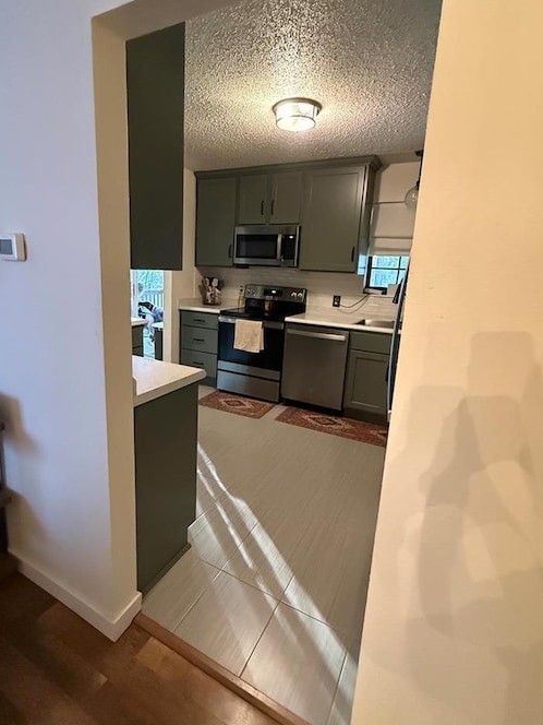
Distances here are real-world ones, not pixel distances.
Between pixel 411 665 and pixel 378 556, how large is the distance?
260 mm

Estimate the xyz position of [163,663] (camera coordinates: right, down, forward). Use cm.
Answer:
(-39, 106, 129)

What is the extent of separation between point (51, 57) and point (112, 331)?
81 centimetres

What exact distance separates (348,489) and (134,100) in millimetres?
2317

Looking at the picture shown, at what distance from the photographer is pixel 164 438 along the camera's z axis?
1.47m

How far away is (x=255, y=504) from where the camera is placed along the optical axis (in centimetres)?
216

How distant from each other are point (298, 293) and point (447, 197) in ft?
10.8

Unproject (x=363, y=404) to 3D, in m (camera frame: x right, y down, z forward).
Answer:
(0.84, 0.38, 3.39)

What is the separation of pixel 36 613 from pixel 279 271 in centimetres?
347

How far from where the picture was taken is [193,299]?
4.25m

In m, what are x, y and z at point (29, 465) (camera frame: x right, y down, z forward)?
(-0.99, 0.42, 1.38)

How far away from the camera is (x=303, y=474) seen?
2511 mm

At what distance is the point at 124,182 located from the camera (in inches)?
39.9

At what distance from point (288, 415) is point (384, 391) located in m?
0.91

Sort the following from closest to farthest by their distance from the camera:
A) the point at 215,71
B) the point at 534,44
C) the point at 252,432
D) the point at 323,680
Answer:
the point at 534,44
the point at 323,680
the point at 215,71
the point at 252,432

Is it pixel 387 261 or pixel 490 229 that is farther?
pixel 387 261

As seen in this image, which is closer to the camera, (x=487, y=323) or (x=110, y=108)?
(x=487, y=323)

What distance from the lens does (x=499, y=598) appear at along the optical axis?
765mm

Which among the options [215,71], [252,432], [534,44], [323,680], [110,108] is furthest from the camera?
[252,432]

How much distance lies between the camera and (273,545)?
186 centimetres

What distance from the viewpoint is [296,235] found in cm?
350

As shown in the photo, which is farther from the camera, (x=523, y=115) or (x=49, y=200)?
(x=49, y=200)

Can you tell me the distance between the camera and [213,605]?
1.51 m
